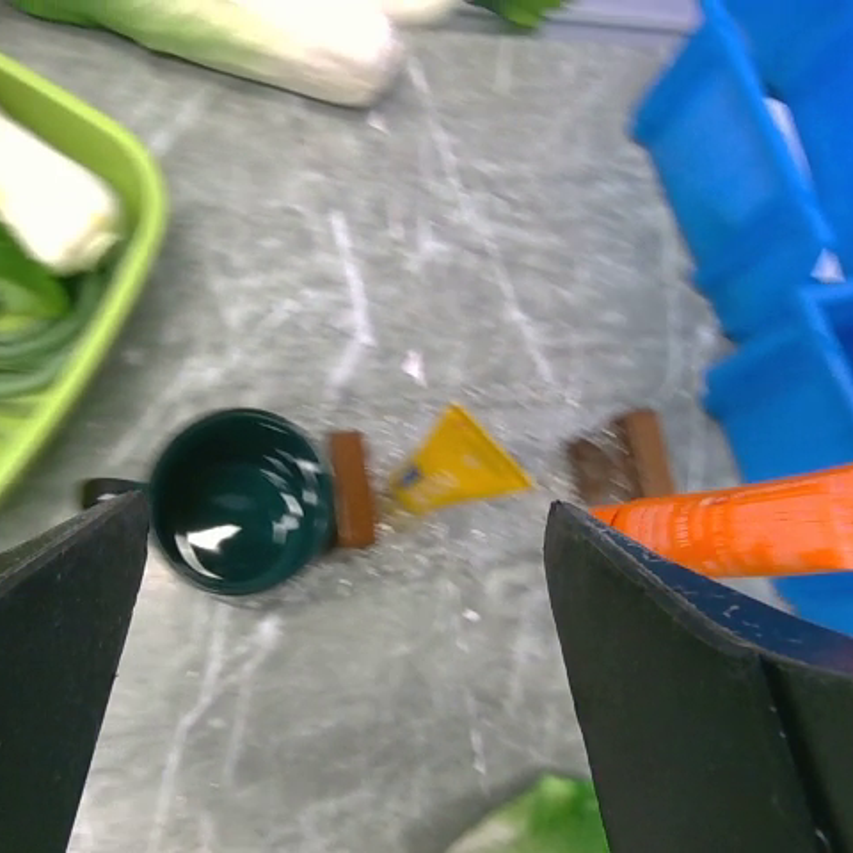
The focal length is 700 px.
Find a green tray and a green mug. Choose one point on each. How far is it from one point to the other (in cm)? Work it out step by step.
Green tray: at (77, 128), depth ~ 38.1 cm
Green mug: at (239, 489), depth ~ 39.7 cm
Difference in the image plane ~ 21.8 cm
Depth difference = 39.7 - 38.1 = 1.6 cm
Distance = sqrt(difference in the image plane**2 + depth difference**2) = sqrt(21.8**2 + 1.6**2) = 21.9 cm
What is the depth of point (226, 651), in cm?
38.6
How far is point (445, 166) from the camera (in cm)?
51.5
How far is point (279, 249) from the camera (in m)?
0.466
